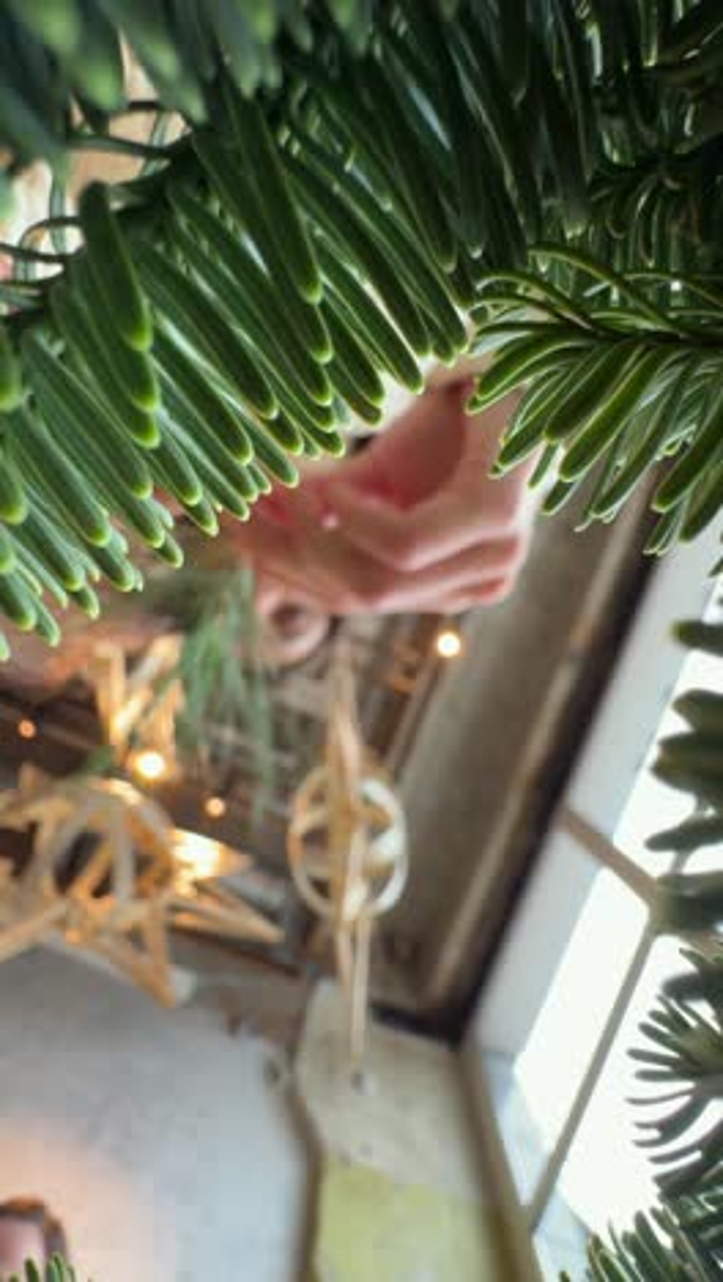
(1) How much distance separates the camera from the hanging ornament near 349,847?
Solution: 22.7 in
